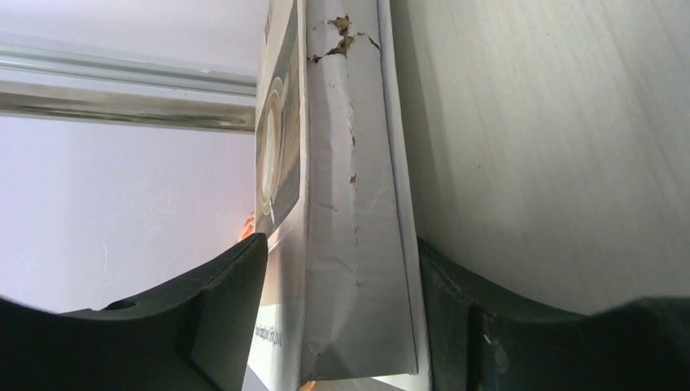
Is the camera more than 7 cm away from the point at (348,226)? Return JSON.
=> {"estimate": true}
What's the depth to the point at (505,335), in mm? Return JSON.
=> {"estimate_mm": 60}
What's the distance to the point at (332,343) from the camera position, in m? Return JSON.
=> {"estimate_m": 0.104}
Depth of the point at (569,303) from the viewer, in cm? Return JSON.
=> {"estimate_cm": 8.8}
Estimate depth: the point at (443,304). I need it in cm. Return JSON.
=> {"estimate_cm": 9.7}
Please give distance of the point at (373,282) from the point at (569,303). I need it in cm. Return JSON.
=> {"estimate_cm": 5.3}
